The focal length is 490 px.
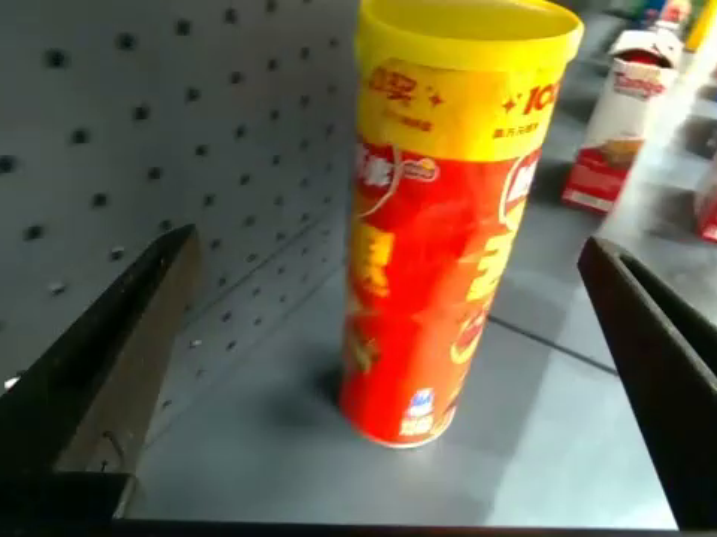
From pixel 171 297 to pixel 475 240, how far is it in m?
0.110

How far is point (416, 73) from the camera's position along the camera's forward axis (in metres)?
0.143

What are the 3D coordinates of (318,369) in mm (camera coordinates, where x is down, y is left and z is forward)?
(61, 24, 294)

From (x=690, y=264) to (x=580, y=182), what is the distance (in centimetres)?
11.4

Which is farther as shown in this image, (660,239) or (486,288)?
(660,239)

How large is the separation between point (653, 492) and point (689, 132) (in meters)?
0.539

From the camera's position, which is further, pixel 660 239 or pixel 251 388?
pixel 660 239

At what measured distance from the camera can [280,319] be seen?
12.68 inches

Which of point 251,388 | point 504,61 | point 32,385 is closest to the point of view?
point 32,385

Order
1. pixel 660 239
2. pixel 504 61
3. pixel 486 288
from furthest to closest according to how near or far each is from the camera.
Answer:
pixel 660 239
pixel 486 288
pixel 504 61

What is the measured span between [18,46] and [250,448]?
0.640ft

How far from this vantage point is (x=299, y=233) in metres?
0.306

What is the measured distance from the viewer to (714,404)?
0.080 meters

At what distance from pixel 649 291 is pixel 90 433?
0.360 ft

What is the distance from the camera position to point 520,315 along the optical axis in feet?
1.118

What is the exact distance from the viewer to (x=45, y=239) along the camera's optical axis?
16.3 cm

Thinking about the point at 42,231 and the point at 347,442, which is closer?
the point at 42,231

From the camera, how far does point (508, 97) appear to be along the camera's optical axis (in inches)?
5.67

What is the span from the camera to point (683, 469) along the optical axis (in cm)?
8.8

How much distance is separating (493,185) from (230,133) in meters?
0.122

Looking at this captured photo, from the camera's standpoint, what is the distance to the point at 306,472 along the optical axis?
0.793 ft

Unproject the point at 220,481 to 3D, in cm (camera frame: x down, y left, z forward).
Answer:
(10.3, 6.7, 23.3)

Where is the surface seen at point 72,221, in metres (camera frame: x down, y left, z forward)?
(-0.016, 0.100, 0.168)
